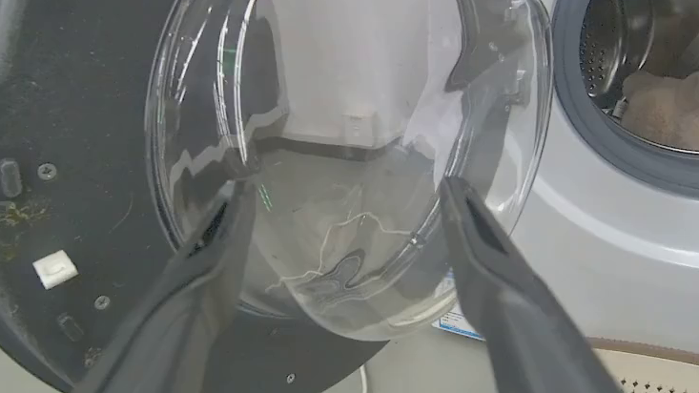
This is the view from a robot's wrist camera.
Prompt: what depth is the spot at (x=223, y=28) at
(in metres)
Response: 0.226 m from the camera.

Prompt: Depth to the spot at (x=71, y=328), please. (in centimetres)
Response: I'd estimate 23.9 cm.

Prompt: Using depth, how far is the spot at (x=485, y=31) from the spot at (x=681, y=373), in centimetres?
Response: My estimate is 47.4 cm.

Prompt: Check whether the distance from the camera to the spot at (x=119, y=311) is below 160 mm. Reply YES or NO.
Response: NO.

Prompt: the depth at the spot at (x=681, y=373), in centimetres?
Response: It's 52.4 cm away.

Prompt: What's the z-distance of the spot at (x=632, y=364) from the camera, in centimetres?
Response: 54.3 cm, roughly.

